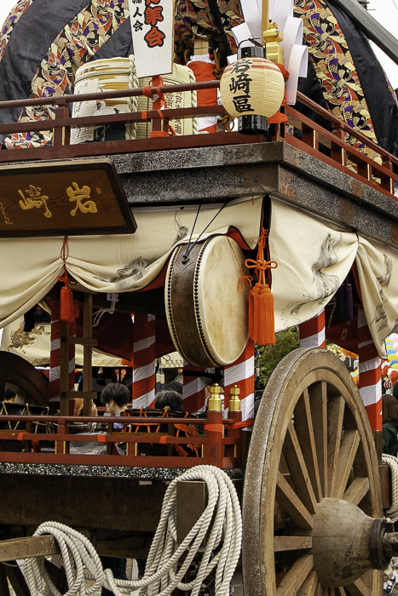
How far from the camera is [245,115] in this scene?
14.7ft

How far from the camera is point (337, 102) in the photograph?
6.25m

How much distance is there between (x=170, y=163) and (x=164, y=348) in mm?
2999

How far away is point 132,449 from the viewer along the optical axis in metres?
4.75

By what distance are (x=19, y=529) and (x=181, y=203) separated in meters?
1.98

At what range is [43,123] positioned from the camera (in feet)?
16.5

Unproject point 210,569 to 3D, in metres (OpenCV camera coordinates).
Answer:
(0.04, 1.05, 4.45)

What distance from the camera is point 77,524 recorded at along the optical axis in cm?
512

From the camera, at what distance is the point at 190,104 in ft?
19.0

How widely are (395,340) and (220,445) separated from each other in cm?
1103

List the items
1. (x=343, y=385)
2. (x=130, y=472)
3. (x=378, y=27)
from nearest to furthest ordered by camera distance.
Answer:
(x=130, y=472) < (x=343, y=385) < (x=378, y=27)

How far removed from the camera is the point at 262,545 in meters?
4.38

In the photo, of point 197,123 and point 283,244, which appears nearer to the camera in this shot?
point 283,244

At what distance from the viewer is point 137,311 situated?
6.60 m

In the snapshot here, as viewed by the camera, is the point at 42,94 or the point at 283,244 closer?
the point at 283,244

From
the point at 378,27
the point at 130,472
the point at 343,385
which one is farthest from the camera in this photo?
the point at 378,27

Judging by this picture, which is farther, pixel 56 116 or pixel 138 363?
pixel 138 363

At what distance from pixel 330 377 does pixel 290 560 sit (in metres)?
0.85

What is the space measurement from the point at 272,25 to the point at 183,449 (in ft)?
6.17

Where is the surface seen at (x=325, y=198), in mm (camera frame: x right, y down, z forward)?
(611, -479, 5258)

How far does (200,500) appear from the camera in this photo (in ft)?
14.4

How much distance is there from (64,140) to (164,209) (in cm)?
61

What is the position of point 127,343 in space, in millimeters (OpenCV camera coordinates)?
(-497, 309, 7605)
